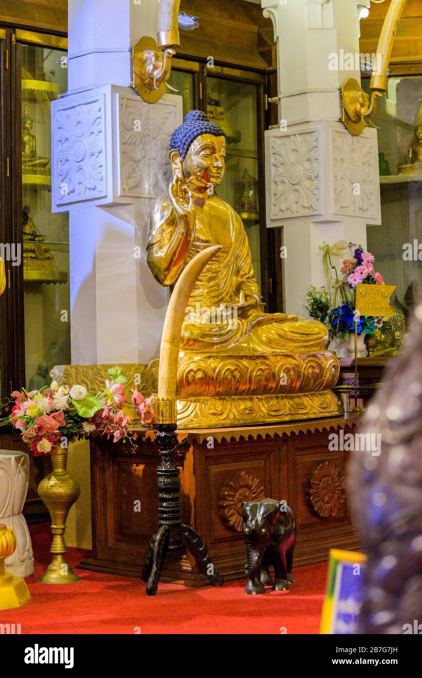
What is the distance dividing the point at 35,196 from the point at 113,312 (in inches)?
53.0

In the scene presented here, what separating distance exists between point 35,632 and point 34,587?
0.74 metres

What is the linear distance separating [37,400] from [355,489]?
129 inches

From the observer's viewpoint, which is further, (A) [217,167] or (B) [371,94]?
(B) [371,94]

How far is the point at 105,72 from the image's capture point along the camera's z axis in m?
4.46

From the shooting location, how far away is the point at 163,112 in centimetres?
457

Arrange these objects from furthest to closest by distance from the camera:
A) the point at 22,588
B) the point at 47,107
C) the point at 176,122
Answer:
the point at 47,107 > the point at 176,122 > the point at 22,588

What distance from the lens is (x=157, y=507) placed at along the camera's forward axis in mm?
3770

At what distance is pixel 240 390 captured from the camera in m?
4.02

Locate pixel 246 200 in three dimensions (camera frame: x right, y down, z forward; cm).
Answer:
(25, -97, 644)

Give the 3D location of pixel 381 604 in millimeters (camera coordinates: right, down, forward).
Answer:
(93, 144, 501)

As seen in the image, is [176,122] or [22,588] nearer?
[22,588]

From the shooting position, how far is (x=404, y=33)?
6250 mm

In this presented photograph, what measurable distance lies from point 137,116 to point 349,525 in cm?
218

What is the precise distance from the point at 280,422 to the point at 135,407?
0.73 metres

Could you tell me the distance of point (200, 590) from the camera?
11.3 ft

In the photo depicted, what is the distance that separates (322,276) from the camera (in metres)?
5.48

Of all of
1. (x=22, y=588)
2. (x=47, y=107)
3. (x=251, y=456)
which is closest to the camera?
(x=22, y=588)

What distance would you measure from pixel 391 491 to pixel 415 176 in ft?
19.9

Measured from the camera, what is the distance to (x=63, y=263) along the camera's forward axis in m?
5.56

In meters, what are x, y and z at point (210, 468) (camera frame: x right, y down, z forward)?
(0.00, 0.52, 3.70)

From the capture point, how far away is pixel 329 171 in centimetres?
536

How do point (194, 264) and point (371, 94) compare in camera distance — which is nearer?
point (194, 264)
